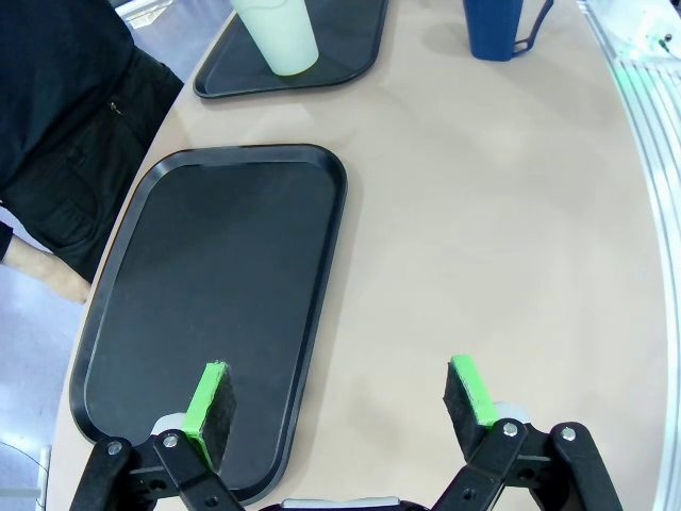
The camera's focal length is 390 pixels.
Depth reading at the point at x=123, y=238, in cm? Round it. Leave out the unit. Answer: 41
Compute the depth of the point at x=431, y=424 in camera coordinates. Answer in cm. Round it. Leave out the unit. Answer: 27
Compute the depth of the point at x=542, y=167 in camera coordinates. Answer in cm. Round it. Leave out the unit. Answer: 33
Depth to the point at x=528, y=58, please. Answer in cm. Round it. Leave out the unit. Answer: 39
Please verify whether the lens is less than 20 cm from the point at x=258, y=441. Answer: no
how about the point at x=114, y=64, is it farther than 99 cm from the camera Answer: no
